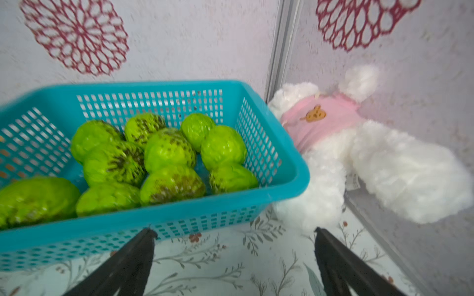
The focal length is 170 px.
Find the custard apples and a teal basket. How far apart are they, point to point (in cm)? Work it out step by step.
Custard apples: pixel (166, 151), depth ≈ 22.9 cm
Teal basket: pixel (153, 85), depth ≈ 30.9 cm
Offset in the image plane ≈ 12.5 cm
Depth offset = 30.9 - 22.9 = 8.0 cm
Total distance = √(offset in the image plane² + depth offset²) = √(12.5² + 8.0²) = 14.8 cm
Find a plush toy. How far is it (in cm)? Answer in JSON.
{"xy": [384, 163], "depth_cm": 16.3}
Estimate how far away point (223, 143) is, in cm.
24.3
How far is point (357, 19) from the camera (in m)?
0.261
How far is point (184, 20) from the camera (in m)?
0.397
